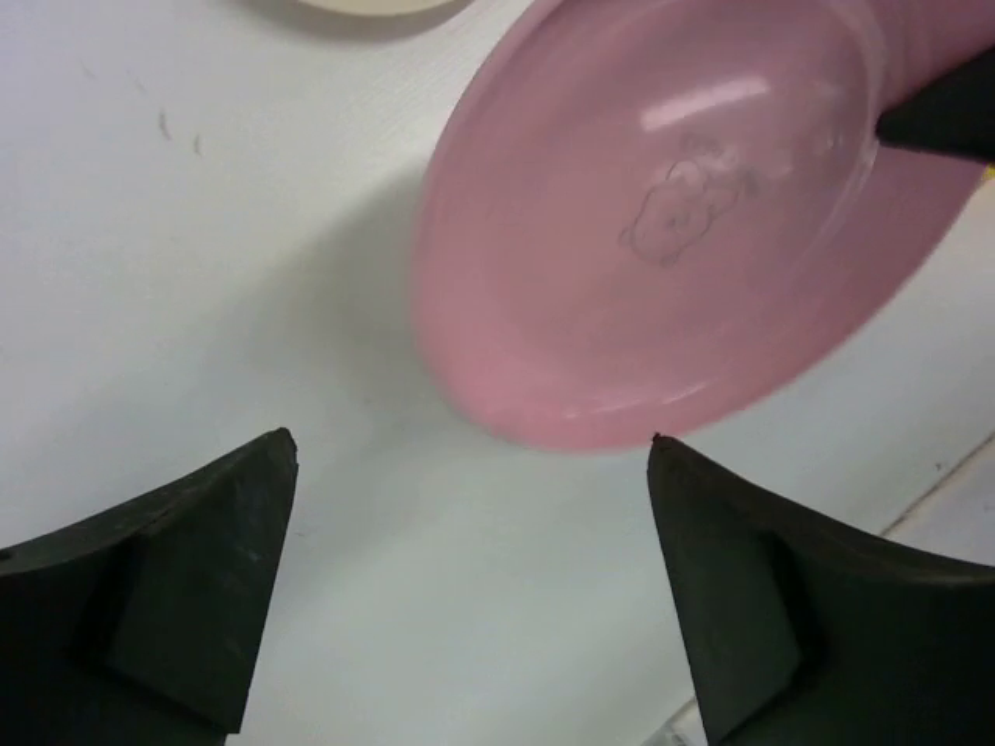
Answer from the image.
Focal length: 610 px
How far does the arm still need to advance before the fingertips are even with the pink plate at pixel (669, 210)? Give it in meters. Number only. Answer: 0.087
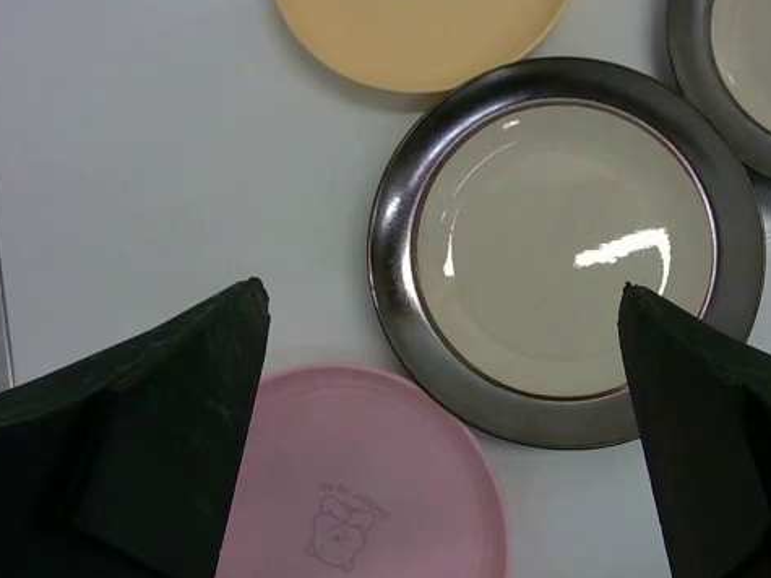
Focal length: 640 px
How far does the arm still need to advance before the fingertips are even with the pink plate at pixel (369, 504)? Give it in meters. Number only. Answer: 0.029
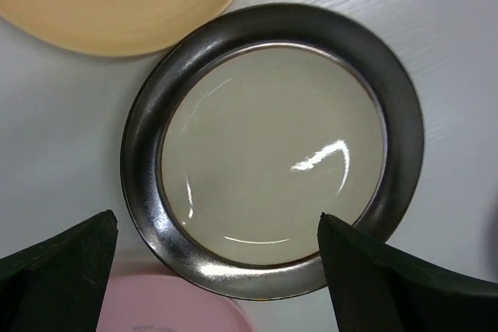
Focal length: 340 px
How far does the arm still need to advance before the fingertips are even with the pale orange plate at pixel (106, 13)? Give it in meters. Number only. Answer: 0.146
